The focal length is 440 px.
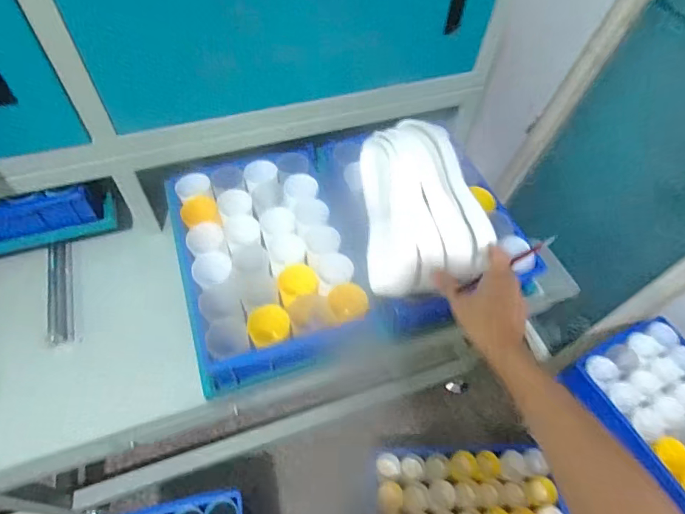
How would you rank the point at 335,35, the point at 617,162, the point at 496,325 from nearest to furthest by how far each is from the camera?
the point at 496,325 → the point at 335,35 → the point at 617,162

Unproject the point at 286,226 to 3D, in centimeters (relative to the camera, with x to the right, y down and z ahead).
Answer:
(-10.0, -5.5, 80.3)

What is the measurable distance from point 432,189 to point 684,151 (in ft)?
2.511

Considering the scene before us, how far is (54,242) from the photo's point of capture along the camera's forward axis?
2.990ft

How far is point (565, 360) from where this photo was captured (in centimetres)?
133.5

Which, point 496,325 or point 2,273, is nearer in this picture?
point 496,325

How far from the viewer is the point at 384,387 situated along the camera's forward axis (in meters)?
1.373

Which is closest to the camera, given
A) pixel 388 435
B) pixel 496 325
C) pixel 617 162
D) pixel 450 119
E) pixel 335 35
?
pixel 496 325

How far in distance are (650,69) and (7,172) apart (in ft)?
4.483

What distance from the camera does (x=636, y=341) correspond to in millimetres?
1000

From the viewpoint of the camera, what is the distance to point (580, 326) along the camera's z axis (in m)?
1.301

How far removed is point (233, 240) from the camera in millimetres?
794

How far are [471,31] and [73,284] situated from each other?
0.914m

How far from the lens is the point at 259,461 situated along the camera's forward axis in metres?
1.243

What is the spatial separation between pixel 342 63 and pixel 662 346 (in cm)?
94.1

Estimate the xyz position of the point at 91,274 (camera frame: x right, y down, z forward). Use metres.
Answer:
(-0.506, 0.035, 0.896)

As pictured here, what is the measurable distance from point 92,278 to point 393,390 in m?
0.899

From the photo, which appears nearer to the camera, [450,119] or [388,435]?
[450,119]

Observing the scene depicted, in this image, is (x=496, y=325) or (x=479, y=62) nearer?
(x=496, y=325)

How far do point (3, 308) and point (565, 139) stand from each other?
4.645 feet

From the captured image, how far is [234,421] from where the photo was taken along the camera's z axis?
127.6 centimetres

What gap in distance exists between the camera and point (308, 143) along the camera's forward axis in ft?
3.133

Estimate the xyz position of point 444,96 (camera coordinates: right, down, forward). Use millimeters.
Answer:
(219, -346, 958)
